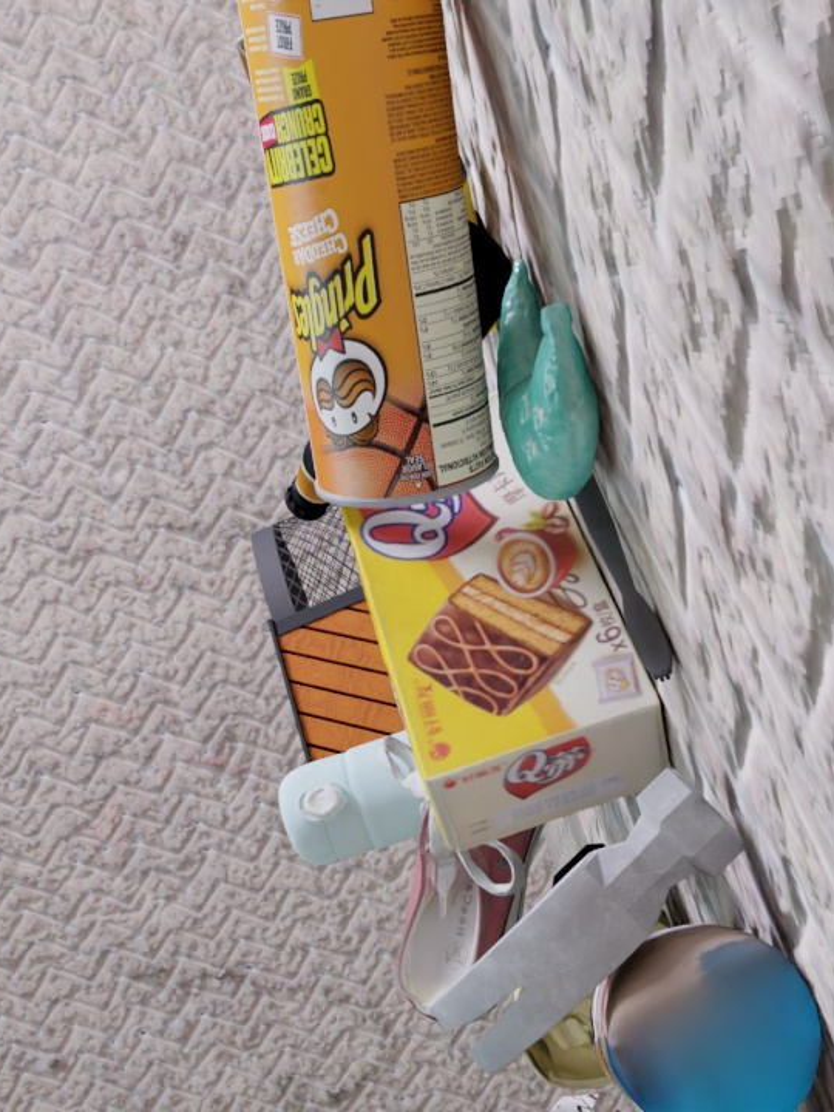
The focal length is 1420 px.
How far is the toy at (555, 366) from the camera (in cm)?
54.2
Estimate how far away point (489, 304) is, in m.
0.635
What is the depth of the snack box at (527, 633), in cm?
69.8
